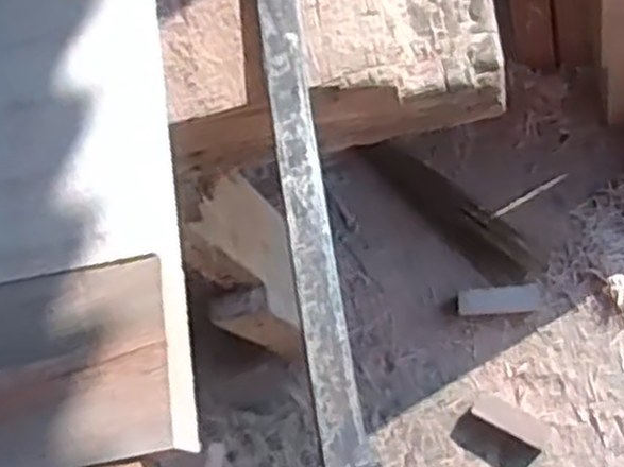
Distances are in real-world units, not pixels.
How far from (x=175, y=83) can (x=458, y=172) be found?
0.759 metres

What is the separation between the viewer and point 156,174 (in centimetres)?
57.6

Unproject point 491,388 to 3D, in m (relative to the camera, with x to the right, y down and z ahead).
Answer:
(0.260, 0.226, 1.193)

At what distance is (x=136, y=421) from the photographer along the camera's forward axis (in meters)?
0.502

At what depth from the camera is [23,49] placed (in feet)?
1.940

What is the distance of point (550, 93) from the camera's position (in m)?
1.283

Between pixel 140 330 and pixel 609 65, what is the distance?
905mm

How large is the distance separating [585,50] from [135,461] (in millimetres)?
1011

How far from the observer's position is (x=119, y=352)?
517 mm

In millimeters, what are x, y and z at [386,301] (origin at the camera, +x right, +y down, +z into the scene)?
(115, 103, 1272)

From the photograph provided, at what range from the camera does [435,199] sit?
1.295 meters

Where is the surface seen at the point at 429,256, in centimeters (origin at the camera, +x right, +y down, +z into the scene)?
(18.0, 3.5, 126.7)

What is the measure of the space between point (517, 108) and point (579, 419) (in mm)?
489

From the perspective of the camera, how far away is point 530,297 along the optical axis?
4.005 feet

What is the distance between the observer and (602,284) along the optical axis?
1.198m

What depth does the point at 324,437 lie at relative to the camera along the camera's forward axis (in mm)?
521
